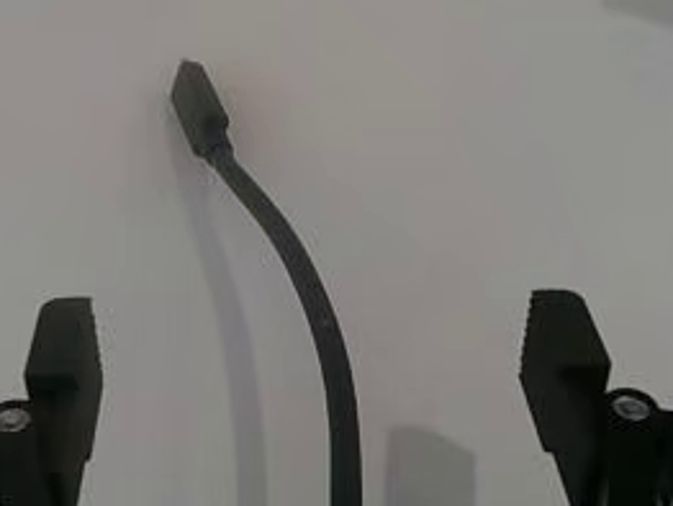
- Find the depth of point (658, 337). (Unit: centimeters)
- It's 22.7 centimeters away.
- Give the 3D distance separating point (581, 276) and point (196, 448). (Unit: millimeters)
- My estimate is 97 millimeters.
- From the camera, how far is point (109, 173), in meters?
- Close to 0.275 meters.
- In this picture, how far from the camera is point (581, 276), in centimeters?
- 24.0 centimeters from the camera.
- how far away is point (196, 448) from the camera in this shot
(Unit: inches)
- Around 8.8 inches.
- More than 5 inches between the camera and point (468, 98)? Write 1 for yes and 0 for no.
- 1
